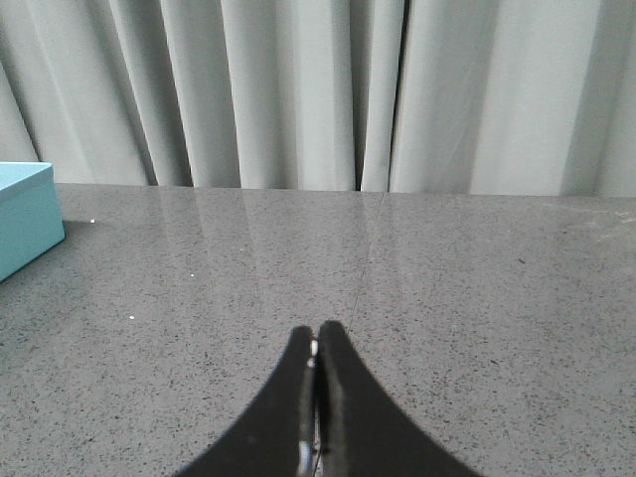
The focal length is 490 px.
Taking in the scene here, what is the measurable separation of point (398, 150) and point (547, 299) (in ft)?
1.007

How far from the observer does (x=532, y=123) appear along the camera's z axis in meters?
0.658

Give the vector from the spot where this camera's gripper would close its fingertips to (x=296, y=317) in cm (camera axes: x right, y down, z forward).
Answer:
(-2.1, 5.5, 35.6)

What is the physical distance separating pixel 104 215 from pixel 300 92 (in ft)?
1.107

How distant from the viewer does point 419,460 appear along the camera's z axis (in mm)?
63

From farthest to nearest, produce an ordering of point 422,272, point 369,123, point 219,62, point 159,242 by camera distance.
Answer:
1. point 219,62
2. point 369,123
3. point 159,242
4. point 422,272

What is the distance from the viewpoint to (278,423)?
73mm

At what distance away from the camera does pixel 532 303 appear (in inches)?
18.49

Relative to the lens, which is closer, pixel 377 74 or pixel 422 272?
pixel 422 272

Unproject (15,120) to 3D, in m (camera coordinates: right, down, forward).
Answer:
(-0.494, -0.175, 0.815)

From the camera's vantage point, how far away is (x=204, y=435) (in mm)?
353

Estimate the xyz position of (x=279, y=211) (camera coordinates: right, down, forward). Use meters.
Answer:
(-0.050, -0.023, 0.696)

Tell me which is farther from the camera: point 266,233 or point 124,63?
point 124,63

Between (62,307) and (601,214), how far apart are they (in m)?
0.645

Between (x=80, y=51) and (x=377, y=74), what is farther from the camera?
(x=80, y=51)

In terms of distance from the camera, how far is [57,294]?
1.756 feet

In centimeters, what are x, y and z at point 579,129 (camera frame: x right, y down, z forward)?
(34.6, -12.7, 64.4)

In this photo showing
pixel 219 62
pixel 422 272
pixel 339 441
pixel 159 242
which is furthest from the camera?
pixel 219 62

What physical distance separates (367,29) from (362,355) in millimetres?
436

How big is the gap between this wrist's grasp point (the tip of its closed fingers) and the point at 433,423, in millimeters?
270

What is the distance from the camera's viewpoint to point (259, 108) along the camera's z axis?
28.94 inches

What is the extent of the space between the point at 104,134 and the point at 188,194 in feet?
0.563

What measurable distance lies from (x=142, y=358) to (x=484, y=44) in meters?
0.550

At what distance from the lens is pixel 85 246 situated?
63.5cm

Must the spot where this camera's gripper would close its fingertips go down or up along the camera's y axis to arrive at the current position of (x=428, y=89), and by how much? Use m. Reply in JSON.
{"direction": "up", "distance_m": 0.213}

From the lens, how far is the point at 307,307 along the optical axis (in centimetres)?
48.5

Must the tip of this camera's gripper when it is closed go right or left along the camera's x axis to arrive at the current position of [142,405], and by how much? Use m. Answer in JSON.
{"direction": "left", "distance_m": 0.137}
